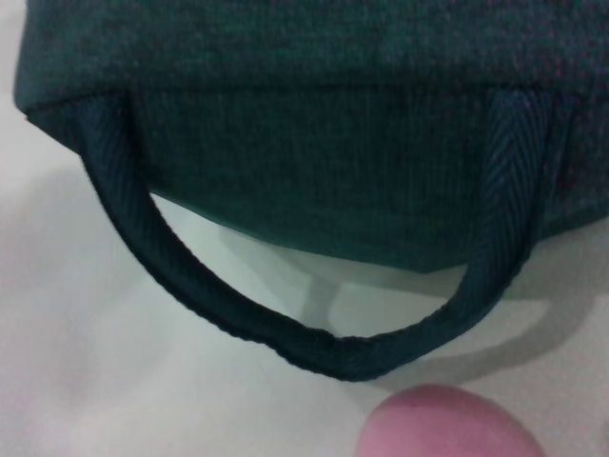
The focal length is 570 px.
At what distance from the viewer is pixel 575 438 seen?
0.763 ft

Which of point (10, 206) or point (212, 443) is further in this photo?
point (10, 206)

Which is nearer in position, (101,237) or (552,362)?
(552,362)

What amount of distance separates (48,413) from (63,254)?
0.336ft

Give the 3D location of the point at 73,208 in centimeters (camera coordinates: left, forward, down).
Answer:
(15.7, 38.5, -1.4)

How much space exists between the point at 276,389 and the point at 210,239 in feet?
0.335

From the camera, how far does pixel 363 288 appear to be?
0.971ft

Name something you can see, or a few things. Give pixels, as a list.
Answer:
- peach (447, 423)

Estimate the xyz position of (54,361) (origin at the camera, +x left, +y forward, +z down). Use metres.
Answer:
(0.140, 0.319, 0.072)

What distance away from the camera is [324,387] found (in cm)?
27.6

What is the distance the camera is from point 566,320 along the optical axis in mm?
265

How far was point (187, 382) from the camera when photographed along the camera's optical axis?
29.4cm

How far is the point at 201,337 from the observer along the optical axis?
307 mm

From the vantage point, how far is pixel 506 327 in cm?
26.8

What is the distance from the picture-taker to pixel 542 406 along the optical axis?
24.3 centimetres

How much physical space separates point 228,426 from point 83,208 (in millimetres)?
188

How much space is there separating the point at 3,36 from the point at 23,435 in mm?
390
